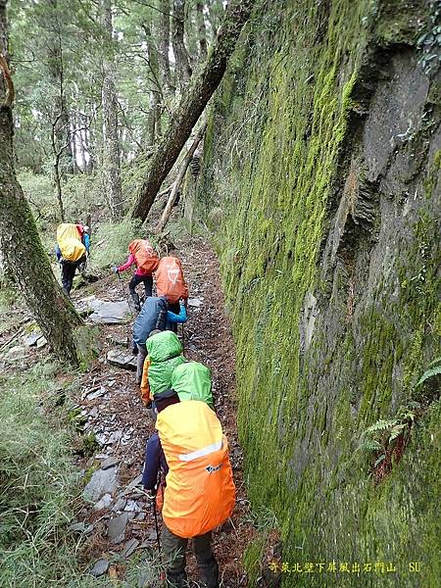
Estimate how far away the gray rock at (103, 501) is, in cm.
520.7
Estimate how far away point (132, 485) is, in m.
5.44
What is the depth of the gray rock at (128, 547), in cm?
472.7
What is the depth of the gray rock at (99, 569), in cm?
442.8
